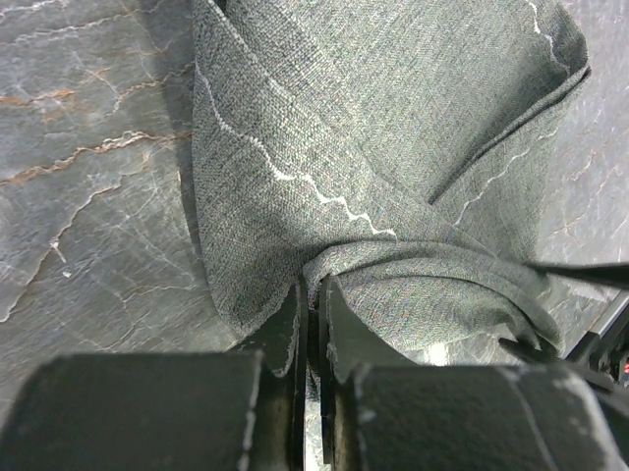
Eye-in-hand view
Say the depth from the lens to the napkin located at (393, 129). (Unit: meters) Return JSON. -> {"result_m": 0.175}
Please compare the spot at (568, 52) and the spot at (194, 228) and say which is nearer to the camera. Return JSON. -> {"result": "spot at (194, 228)"}
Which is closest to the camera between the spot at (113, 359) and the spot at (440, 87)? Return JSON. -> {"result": "spot at (113, 359)"}
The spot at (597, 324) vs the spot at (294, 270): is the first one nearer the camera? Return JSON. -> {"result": false}
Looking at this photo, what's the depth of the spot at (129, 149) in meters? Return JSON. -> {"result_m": 0.121}
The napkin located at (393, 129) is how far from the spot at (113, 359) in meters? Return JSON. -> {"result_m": 0.161}
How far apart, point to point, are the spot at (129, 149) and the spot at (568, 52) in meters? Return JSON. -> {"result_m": 0.239}
